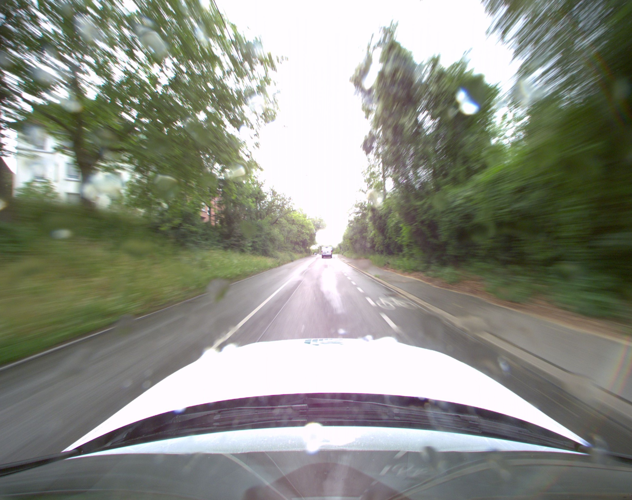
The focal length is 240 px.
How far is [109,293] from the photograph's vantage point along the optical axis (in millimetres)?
6878

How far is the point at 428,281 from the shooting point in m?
9.30

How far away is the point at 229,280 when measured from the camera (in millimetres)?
13207

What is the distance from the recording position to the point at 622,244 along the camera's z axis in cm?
367

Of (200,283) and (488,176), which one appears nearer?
(488,176)

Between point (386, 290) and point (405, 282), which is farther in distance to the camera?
point (405, 282)

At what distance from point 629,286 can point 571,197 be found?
192 centimetres

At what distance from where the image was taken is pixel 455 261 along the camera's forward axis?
1011 centimetres

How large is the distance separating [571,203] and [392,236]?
12.9 metres

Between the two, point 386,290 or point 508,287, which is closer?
point 508,287

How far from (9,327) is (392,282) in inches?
408

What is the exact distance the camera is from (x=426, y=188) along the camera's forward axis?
987cm

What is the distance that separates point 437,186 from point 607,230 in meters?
6.86

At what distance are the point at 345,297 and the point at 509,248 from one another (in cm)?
522

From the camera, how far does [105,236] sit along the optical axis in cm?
1038

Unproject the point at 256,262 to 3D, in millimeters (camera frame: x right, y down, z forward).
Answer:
(-5743, 1251, 21109)

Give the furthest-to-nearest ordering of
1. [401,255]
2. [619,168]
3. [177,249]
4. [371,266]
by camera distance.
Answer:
1. [371,266]
2. [401,255]
3. [177,249]
4. [619,168]

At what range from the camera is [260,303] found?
273 inches

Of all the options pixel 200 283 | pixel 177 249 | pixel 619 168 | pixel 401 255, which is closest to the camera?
pixel 619 168

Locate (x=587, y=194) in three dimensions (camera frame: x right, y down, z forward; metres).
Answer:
(4.82, -0.96, 4.26)

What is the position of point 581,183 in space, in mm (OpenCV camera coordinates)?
(4563, -1122, 4134)

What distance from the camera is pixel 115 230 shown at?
1193 cm

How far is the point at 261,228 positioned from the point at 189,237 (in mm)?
11772
